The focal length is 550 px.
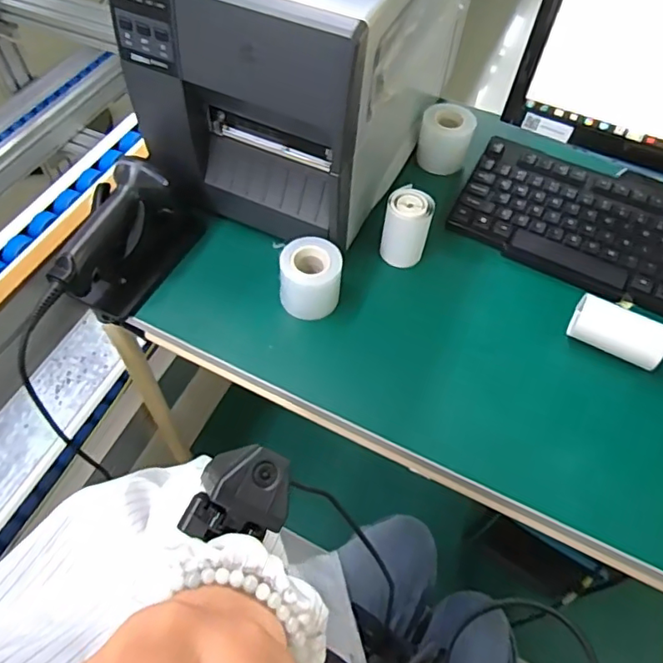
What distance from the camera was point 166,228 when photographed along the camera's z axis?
565mm

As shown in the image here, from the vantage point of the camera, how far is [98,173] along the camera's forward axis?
2.034ft

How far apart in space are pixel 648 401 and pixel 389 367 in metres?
0.24

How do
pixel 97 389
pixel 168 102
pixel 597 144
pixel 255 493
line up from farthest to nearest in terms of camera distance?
pixel 97 389, pixel 597 144, pixel 168 102, pixel 255 493

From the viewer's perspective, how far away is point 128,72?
0.47m

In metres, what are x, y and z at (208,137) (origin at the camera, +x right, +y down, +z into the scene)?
(-0.125, -0.199, 0.538)

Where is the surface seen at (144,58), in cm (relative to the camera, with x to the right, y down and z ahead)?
(-16.7, -24.3, 46.1)

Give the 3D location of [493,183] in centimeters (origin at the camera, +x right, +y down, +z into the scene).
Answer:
(18.5, -17.2, 63.0)

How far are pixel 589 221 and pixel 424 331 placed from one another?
0.736 ft

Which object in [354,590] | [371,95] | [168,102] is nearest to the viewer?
[371,95]

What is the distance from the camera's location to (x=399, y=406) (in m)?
0.55

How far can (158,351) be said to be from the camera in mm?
876

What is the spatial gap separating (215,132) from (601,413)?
457 millimetres

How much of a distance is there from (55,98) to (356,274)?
1071 mm

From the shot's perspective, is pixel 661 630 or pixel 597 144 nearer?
pixel 597 144

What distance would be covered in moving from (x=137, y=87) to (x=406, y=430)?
41.4 centimetres

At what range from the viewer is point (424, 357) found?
562 millimetres

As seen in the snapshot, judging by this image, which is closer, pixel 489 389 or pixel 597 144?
pixel 489 389

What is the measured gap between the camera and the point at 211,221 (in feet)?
1.95

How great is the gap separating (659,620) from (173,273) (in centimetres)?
88.8

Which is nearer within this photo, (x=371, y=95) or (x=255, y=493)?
(x=255, y=493)

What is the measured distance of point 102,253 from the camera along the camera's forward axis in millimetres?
506

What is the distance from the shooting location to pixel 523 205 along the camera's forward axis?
2.021 ft
